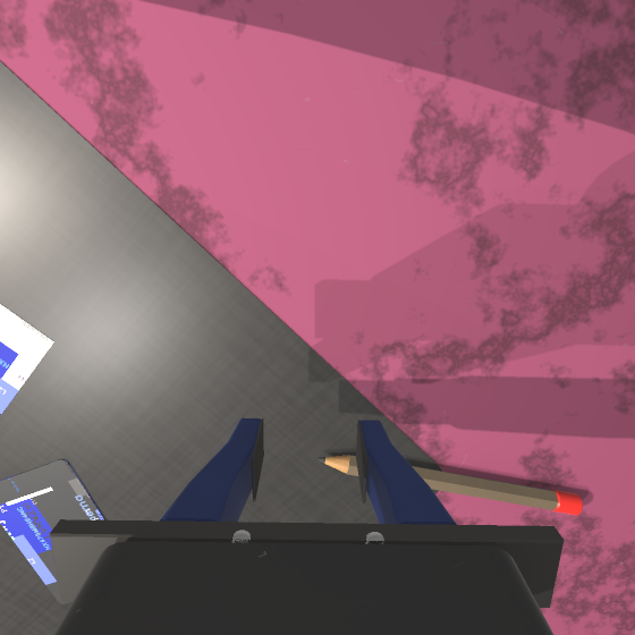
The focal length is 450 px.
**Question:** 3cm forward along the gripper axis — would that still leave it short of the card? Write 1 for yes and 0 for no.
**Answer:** 1

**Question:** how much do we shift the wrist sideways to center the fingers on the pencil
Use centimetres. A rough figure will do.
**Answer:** 8cm to the right.

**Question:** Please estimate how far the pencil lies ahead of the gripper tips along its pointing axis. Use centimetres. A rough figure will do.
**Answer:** 3cm.

